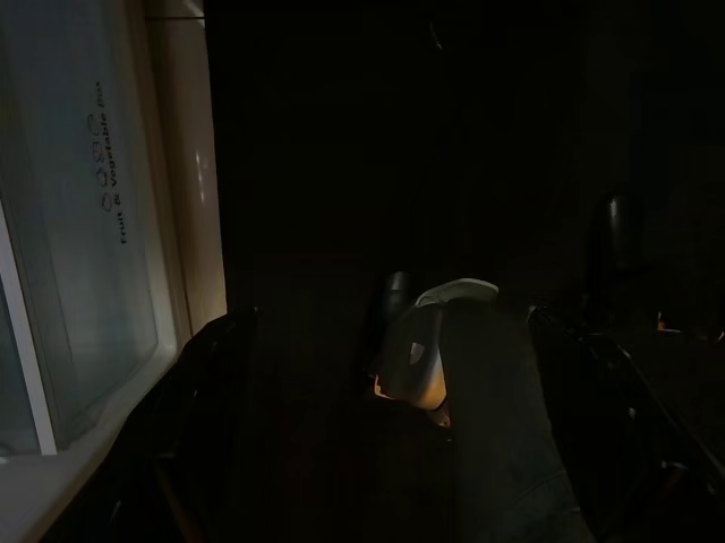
Is the point at x=99, y=19 less than 0.2 metres out from the lens? True or false?
Answer:
false
Is the point at x=76, y=84 less than 0.5 metres out from the lens? True or false?
Answer:
true
Is the point at x=52, y=481 less than 0.5 metres out from the lens? True or false?
Answer:
true
